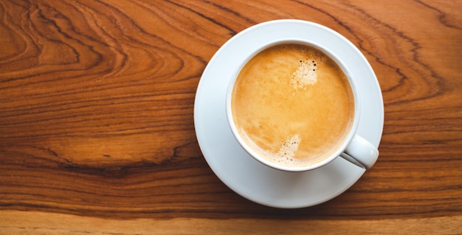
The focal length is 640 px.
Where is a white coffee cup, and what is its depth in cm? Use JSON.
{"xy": [350, 142], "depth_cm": 47.3}
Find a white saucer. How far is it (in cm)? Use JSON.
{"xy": [250, 168], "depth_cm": 51.6}
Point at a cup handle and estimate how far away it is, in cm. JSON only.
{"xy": [362, 151], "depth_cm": 47.2}
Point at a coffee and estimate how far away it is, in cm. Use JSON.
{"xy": [293, 104], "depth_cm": 49.0}
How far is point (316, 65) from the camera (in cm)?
49.0
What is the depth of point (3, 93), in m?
0.56
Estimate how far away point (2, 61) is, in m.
0.56
